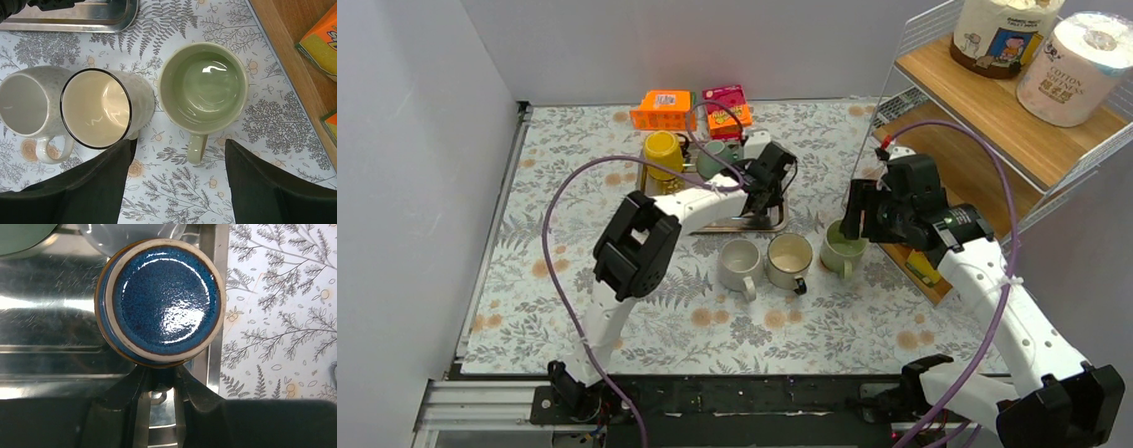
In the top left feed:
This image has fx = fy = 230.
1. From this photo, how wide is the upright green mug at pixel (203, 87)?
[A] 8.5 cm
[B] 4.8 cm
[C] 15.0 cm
A
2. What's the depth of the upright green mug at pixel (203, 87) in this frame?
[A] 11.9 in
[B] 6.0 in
A
